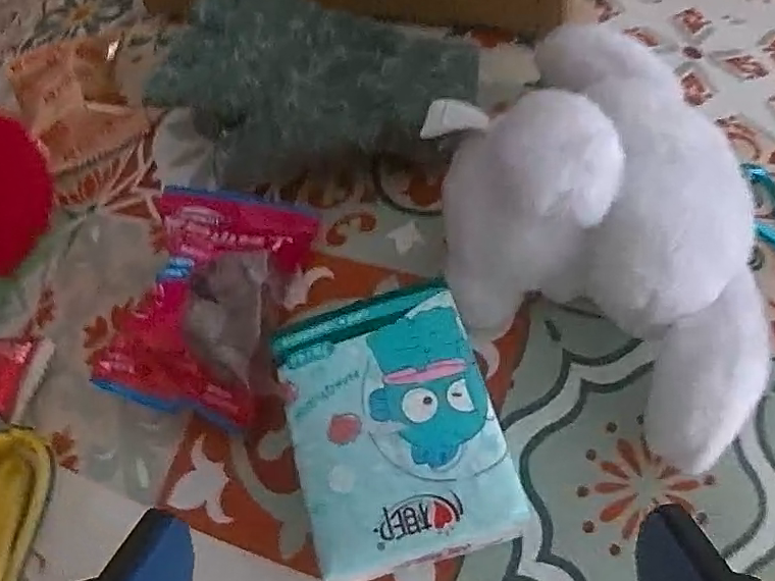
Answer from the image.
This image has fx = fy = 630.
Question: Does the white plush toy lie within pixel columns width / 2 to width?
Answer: yes

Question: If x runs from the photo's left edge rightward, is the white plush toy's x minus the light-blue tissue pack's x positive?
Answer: yes

